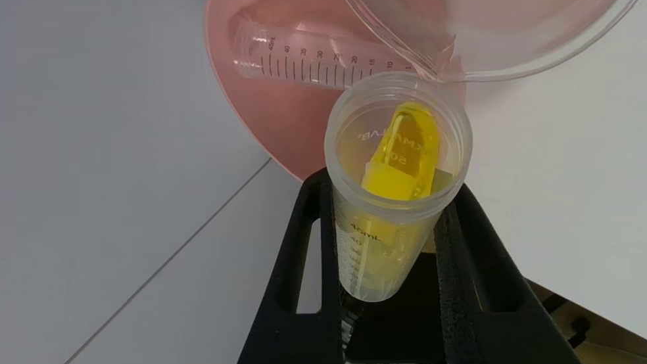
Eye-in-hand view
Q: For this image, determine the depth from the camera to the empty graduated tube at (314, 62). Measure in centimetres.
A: 23.1 cm
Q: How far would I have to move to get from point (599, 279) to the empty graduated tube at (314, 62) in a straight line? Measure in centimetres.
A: 24.7 cm
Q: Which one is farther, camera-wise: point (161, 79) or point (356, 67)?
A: point (161, 79)
